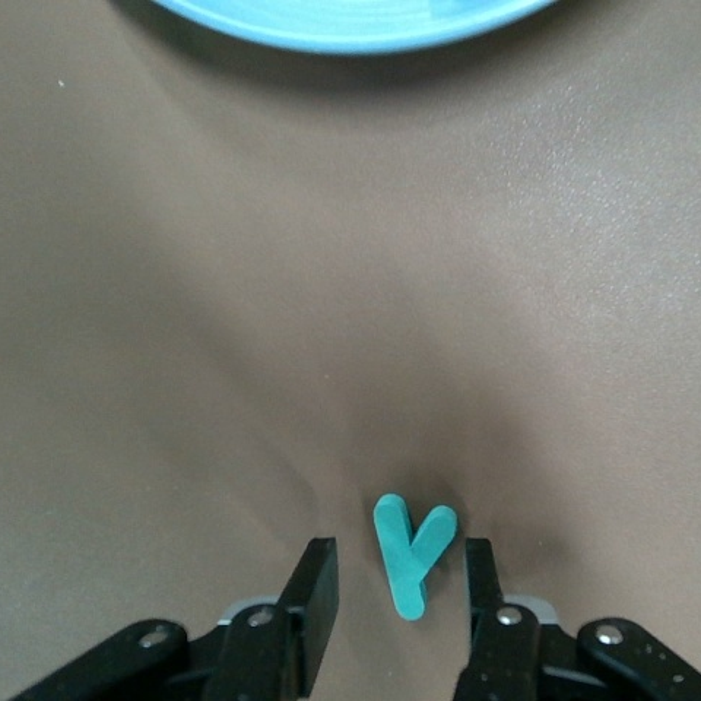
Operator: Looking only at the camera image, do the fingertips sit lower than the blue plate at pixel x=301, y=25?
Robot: yes
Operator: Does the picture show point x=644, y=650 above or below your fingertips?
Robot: below
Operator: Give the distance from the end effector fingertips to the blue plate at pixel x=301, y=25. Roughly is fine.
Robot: approximately 14 cm
